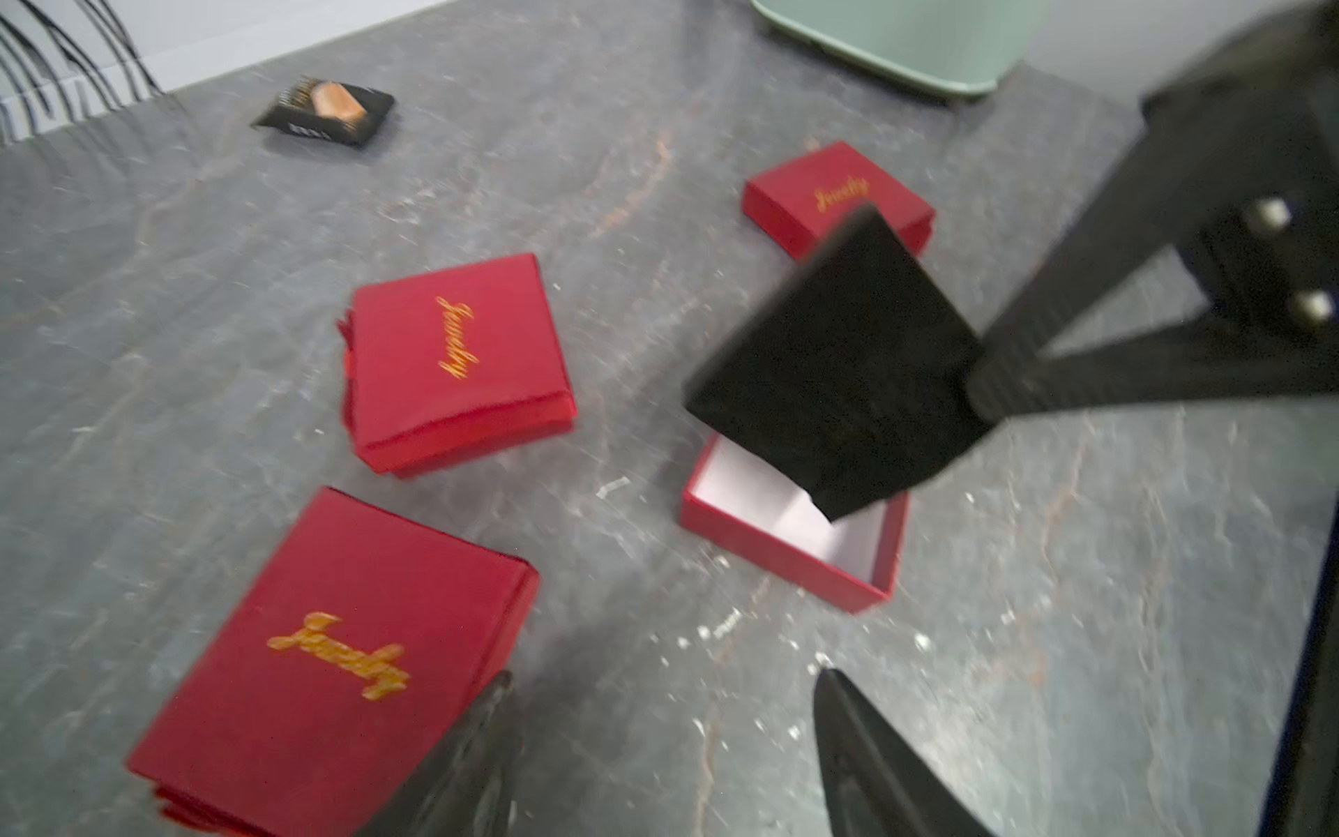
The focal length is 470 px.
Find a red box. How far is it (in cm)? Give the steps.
Location: (457, 390)
Endpoints: (346, 392), (556, 335)
Apparent span = √((556 - 346)² + (392 - 335)²) = 218 px
Physical span ≈ 8.7 cm
Depth = focal length · physical span / apparent span = 470 · 8.7 / 218 = 18.8 cm
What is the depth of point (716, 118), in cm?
36.4
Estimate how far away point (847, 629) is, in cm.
18.9
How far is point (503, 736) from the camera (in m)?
0.085
